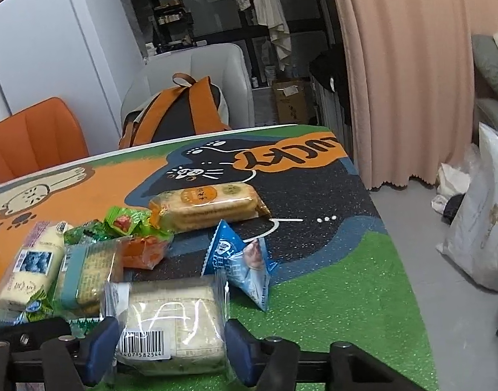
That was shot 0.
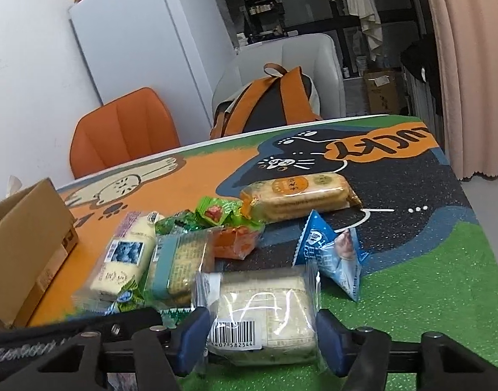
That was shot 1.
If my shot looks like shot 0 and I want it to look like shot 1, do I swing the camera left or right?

left

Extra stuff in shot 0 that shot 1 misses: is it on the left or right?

right

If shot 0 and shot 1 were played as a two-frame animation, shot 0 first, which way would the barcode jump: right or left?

right

